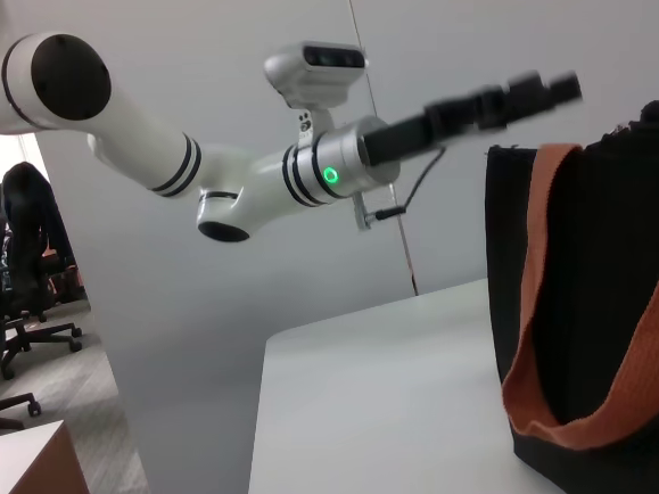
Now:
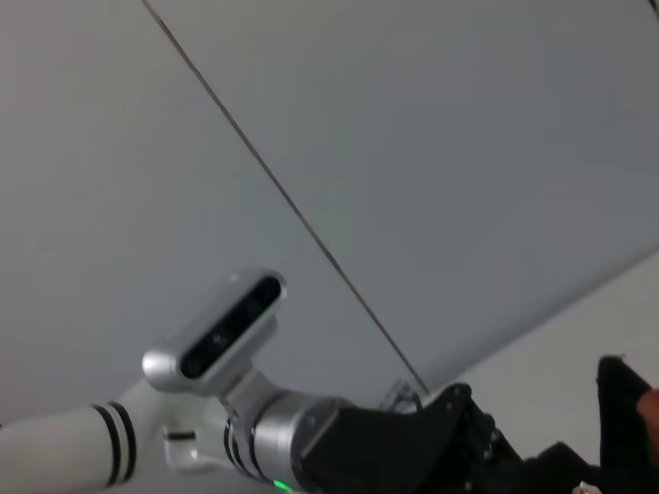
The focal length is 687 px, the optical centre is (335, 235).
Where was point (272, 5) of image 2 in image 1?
out of view
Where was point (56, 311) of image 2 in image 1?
[143, 88]
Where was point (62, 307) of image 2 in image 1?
[149, 87]
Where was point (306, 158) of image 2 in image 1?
[393, 41]
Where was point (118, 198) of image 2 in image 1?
[233, 14]
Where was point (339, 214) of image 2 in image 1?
[402, 98]
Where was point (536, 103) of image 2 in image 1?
[587, 68]
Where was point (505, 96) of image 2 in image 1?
[566, 53]
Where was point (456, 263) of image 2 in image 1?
[479, 177]
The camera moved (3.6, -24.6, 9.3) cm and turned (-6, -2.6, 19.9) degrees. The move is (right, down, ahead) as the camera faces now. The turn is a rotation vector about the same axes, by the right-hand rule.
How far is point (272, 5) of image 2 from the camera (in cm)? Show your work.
Match in image 1: out of view, so can't triangulate
Estimated depth ≈ 64.3 cm
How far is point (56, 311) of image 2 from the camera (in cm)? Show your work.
Match in image 1: (143, 88)
Lens distortion: small
Without the rotation = (143, 88) rotated by (6, 2.6, -19.9) degrees = (121, 85)
Disparity in y = 85 − 311 = -226 px
Pixels from centre = 85 − 235 = -150 px
Depth = (focal length × move down − pixels from centre × move ahead) / disparity = (687 × (-24.6) − (-150) × 9.3) / (-226) = (-16900.2 − (-1395)) / (-226) = -15505.2 / (-226) = 68.6 cm
